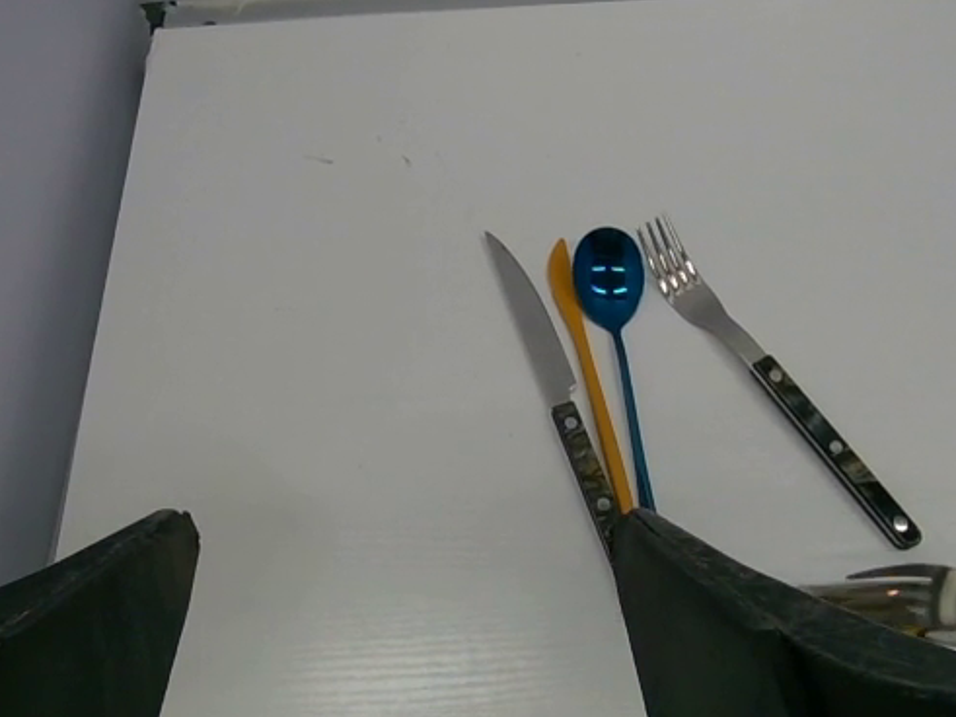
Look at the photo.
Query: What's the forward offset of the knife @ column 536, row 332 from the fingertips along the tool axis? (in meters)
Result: 0.228 meters forward.
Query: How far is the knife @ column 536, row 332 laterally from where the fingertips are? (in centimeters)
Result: 6.4 centimeters right, more or less.
